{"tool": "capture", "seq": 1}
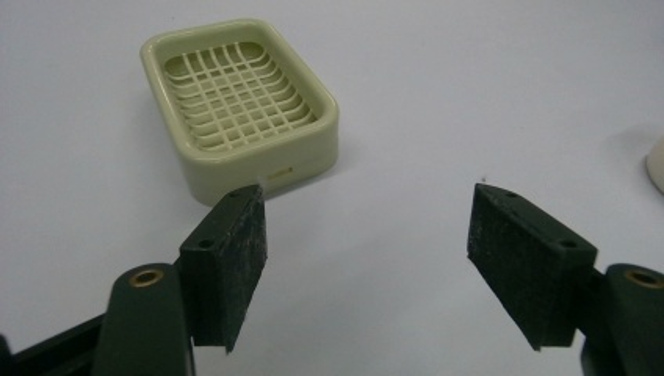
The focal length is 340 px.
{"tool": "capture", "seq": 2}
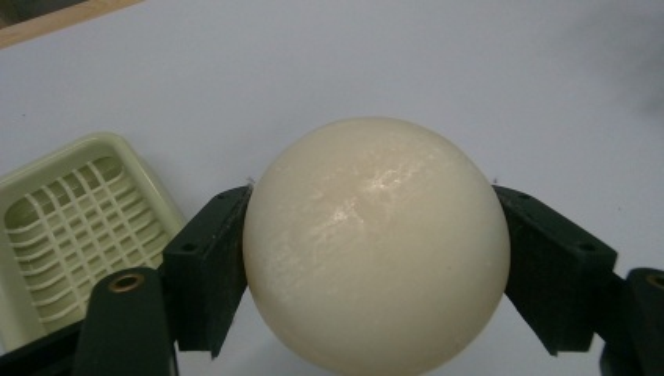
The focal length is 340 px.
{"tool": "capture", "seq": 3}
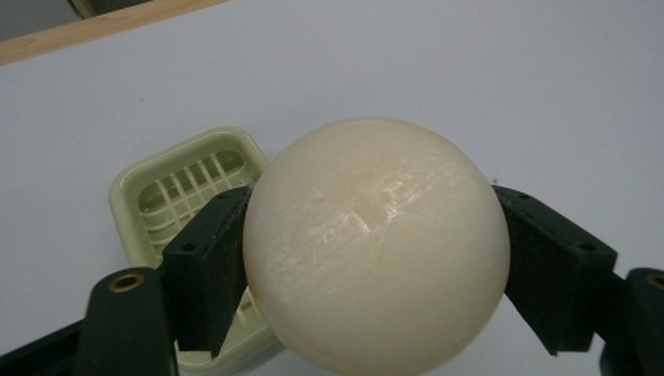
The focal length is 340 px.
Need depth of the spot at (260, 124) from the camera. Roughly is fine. 25 cm
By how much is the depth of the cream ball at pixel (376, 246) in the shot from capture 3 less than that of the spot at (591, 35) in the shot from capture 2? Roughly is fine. 24 cm
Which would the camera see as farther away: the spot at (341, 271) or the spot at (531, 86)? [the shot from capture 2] the spot at (531, 86)
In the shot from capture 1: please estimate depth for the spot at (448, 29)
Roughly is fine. 31 cm
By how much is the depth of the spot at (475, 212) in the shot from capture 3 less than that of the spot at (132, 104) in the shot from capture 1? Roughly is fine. 14 cm
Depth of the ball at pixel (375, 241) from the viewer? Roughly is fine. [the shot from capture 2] 7 cm
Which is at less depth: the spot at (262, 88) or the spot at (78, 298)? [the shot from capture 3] the spot at (78, 298)
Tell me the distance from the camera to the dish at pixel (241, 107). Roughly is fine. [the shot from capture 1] 20 cm
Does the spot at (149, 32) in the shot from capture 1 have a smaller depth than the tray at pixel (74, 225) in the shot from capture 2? no
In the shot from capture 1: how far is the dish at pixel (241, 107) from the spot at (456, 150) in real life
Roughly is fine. 13 cm
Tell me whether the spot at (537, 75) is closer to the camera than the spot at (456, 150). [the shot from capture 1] no
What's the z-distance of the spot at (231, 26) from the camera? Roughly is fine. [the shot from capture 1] 22 cm
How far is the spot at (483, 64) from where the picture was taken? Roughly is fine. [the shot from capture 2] 28 cm
